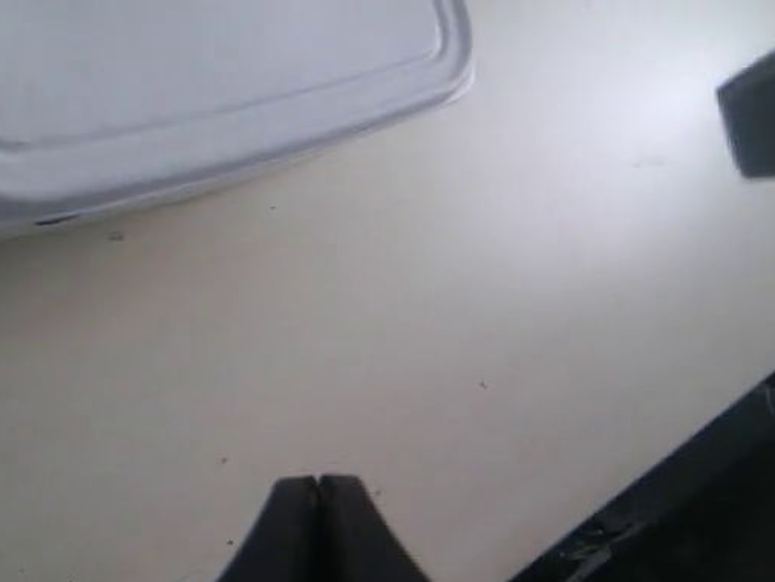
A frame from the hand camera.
Check the wrist cam and decide if the hand goes up or down to aim at the container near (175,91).
Up.
Do you need to move left to be aligned with the container?
Yes.
depth from camera for the container
[m]
Roughly 0.205 metres.
